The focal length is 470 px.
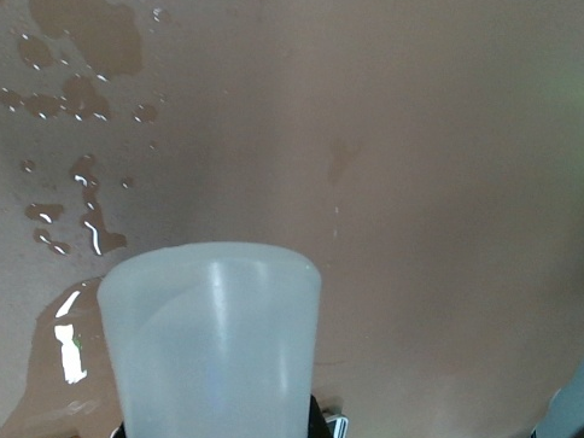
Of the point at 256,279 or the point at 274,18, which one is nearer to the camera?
the point at 256,279

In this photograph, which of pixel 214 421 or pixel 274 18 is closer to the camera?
pixel 214 421

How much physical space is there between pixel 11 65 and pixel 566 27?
17.45 inches

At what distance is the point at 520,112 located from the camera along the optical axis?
46.4 centimetres

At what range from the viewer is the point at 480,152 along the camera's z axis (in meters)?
0.47

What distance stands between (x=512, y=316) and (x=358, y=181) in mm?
390

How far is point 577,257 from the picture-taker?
0.66m

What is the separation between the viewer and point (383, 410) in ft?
2.11

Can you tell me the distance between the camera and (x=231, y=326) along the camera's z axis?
5.06 inches

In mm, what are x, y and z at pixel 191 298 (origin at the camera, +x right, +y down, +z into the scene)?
(-28, 22, 129)

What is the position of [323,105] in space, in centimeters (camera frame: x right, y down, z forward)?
(2.3, -8.5, 36.1)

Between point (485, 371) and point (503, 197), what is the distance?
32.8 cm

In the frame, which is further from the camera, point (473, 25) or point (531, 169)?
point (531, 169)

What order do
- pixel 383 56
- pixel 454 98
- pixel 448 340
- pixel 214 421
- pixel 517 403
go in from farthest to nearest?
pixel 517 403, pixel 448 340, pixel 454 98, pixel 383 56, pixel 214 421

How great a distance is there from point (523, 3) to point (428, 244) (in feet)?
0.76

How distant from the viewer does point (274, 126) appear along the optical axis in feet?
1.15

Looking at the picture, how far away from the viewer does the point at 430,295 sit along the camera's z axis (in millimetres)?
551

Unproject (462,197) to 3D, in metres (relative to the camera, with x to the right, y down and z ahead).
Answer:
(0.173, -0.021, 0.489)

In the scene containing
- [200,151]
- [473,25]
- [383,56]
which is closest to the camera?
[200,151]

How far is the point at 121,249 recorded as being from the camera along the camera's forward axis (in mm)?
340

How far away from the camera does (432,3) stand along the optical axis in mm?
361

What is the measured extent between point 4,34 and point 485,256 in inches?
20.27

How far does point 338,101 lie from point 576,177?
353 millimetres
